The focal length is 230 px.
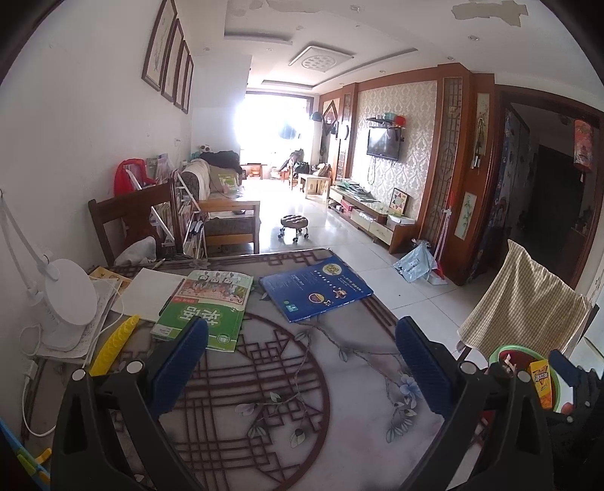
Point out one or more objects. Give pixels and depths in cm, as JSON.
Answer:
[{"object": "green book", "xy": [205, 309], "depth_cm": 46.7}, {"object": "patterned tablecloth", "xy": [264, 396], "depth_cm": 32.1}, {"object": "yellow strip", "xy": [113, 345], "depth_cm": 30.8}, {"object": "blue book", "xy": [315, 287], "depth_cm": 59.6}]

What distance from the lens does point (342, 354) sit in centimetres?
41.7

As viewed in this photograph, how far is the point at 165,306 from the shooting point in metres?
0.455

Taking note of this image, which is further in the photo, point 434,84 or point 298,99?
point 298,99

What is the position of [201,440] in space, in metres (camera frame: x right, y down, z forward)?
(-0.145, 0.266, 0.230)

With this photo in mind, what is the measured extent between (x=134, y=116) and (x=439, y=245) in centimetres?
262.2

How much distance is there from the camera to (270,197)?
428.6 centimetres

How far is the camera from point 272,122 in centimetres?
454.9

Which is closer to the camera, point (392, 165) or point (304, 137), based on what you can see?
point (392, 165)

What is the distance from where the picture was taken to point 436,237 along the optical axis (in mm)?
2252

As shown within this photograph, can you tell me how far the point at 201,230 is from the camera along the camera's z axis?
1.618 metres

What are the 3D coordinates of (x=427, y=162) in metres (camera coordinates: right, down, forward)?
(1.463, -1.078, 2.276)

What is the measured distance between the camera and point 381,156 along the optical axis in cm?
297.3

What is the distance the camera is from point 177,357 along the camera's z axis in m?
0.077

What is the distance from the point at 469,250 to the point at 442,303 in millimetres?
652

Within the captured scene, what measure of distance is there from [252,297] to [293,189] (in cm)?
451.1

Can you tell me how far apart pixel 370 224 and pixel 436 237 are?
35.29 inches

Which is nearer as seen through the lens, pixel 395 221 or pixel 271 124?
pixel 395 221
